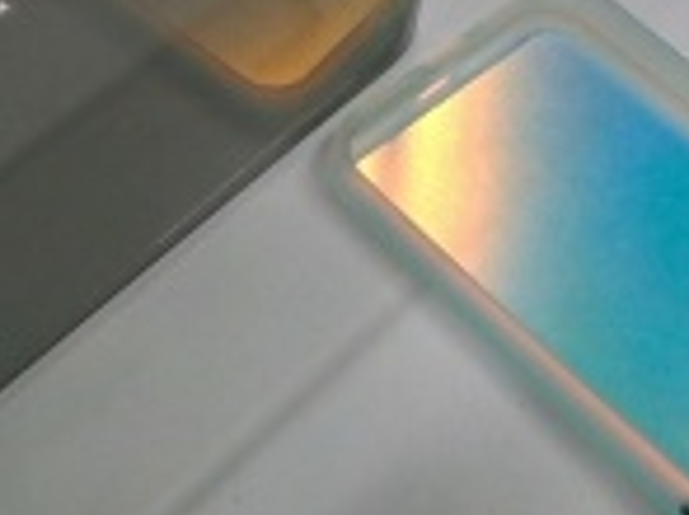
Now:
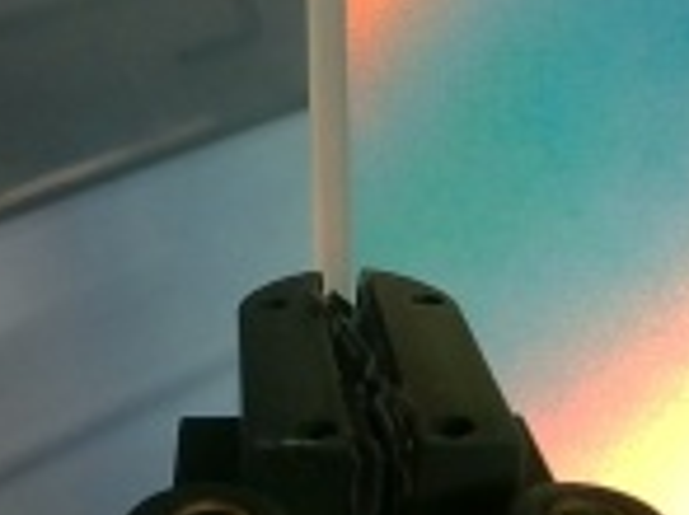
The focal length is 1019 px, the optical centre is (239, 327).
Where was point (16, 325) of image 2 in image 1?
[192, 346]
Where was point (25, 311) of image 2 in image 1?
[196, 332]
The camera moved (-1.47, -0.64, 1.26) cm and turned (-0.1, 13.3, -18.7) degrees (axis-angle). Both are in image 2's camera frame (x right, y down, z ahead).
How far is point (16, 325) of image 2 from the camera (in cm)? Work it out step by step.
In image 1: (192, 346)
Lens distortion: small
Without the rotation = (192, 346) rotated by (0.1, -13.3, 18.7) degrees = (-51, 289)
Disparity in x = -51 − 16 = -67 px
Pixels from centre = -51 − 239 = -290 px
Depth = (focal length × move right − pixels from centre × move ahead) / disparity = (1019 × (-1.47) − (-290) × 1.26) / (-67) = (-1497.93 − (-365.4)) / (-67) = -1132.53 / (-67) = 16.9 cm
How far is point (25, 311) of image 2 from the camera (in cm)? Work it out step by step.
In image 1: (196, 332)
Lens distortion: small
Without the rotation = (196, 332) rotated by (0.1, -13.3, 18.7) degrees = (-42, 276)
Disparity in x = -42 − 25 = -67 px
Pixels from centre = -42 − 239 = -281 px
Depth = (focal length × move right − pixels from centre × move ahead) / disparity = (1019 × (-1.47) − (-281) × 1.26) / (-67) = (-1497.93 − (-354.06)) / (-67) = -1143.87 / (-67) = 17.1 cm
